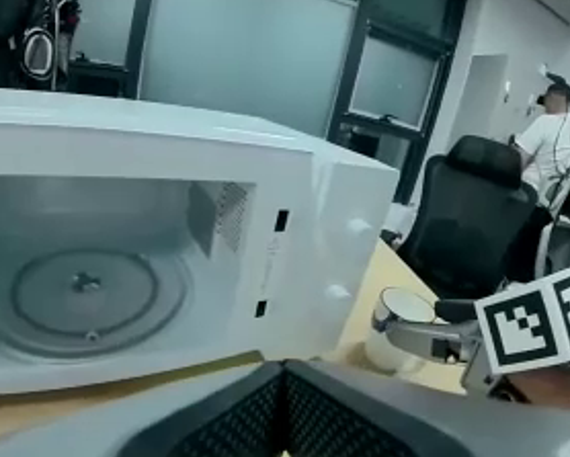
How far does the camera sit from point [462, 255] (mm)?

1273mm

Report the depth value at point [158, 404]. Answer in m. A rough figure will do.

0.08m

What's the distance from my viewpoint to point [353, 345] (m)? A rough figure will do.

0.42m

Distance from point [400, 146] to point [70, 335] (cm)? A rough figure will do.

292cm

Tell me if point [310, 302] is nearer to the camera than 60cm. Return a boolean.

true

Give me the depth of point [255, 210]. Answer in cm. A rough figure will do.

27cm

